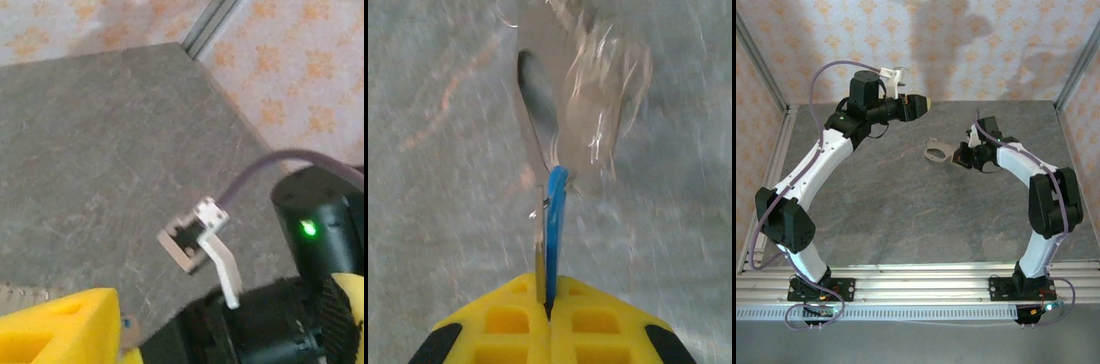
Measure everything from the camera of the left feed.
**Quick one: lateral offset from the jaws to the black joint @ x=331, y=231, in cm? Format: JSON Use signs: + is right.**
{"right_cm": 6.4}

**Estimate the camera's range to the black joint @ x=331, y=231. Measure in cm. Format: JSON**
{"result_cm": 25.0}

